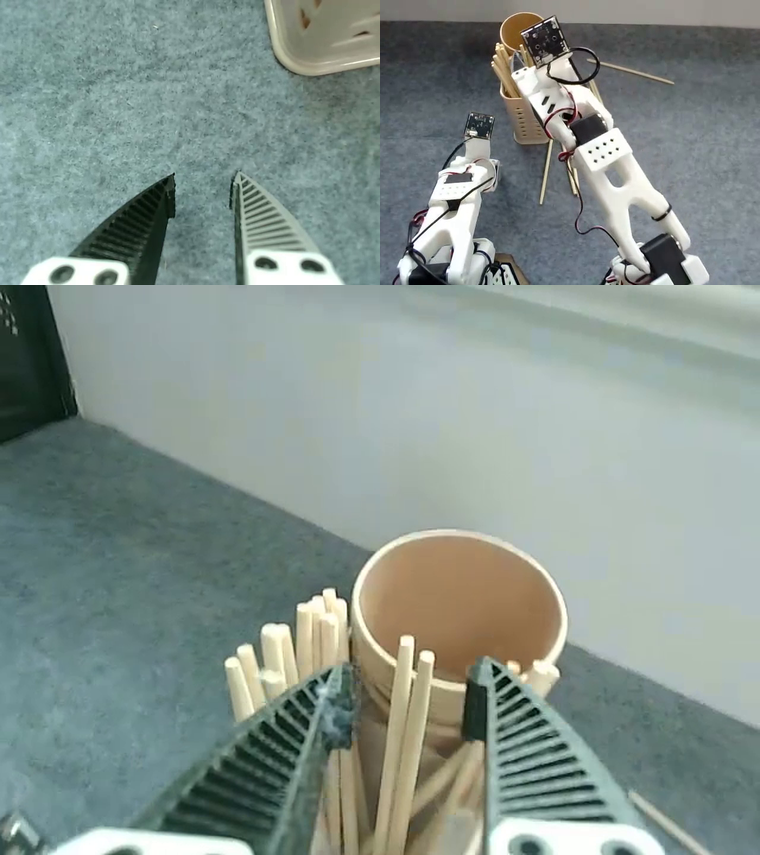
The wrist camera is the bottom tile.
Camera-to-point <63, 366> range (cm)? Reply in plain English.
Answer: From the viewpoint of this photo, point <63, 366> is 60.3 cm away.
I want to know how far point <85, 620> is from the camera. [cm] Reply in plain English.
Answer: Seen from the camera, point <85, 620> lies at a depth of 41.6 cm.
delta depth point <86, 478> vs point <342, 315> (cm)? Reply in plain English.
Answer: The distance from the camera to point <86, 478> exceeds that to point <342, 315> by 17.1 cm.
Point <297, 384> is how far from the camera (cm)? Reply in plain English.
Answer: Point <297, 384> is at a depth of 45.0 cm.
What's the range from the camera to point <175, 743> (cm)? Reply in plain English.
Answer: The distance between the lens and point <175, 743> is 34.1 cm.
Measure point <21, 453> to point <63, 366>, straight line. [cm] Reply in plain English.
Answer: As the crow flies, point <21, 453> to point <63, 366> is 10.9 cm.
